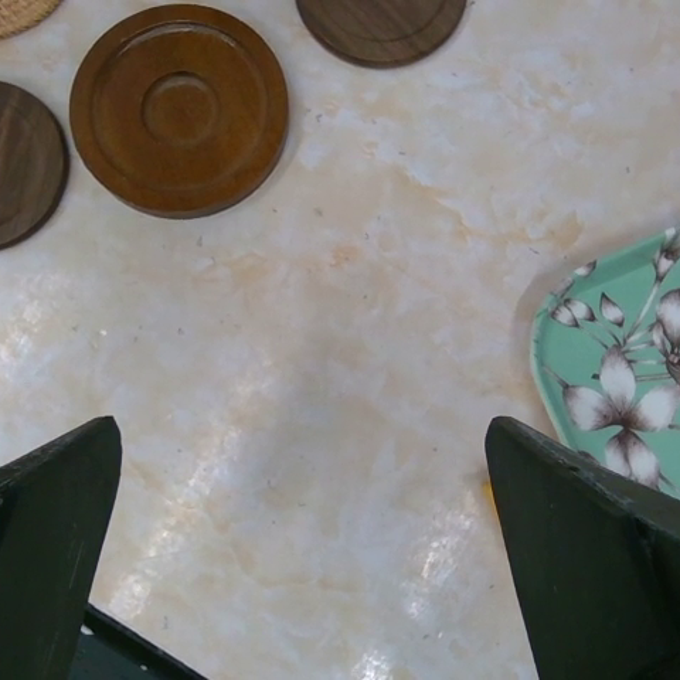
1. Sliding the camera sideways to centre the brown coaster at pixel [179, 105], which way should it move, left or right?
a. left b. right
a
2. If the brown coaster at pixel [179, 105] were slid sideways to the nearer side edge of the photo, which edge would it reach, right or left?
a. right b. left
b
